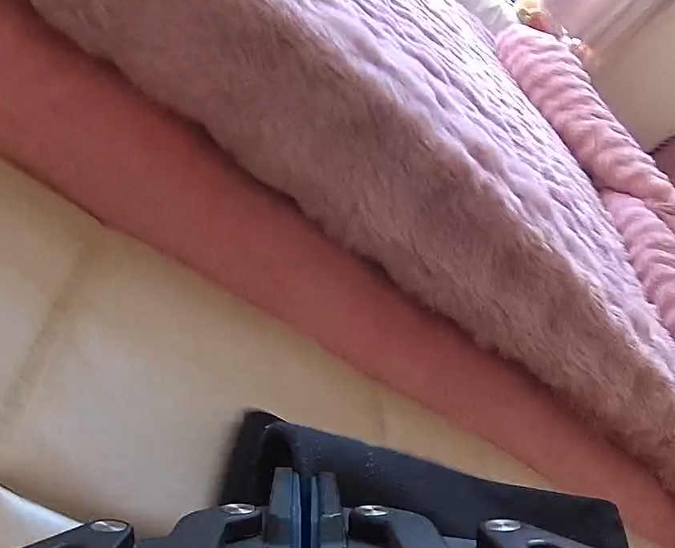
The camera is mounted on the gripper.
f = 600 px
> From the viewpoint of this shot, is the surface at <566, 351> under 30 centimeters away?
nope
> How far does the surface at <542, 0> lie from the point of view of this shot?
roughly 210.4 centimeters
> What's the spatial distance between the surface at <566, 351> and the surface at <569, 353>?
roughly 0.4 centimeters
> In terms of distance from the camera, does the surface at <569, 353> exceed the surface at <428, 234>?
yep
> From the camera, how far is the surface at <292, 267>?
roughly 38.6 centimeters
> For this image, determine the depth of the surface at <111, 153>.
roughly 33.1 centimeters
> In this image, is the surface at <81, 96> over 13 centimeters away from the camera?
yep
